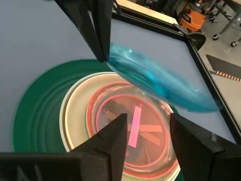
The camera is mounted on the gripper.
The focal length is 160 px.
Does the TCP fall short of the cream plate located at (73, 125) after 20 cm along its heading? Nope
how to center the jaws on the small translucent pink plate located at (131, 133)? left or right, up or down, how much Move the gripper 1.1 cm to the left and 8.7 cm down.
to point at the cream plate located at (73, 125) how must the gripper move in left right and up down 8.1 cm to the left and 5.2 cm down should do it.
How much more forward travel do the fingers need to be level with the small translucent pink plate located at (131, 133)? Approximately 11.0 cm.
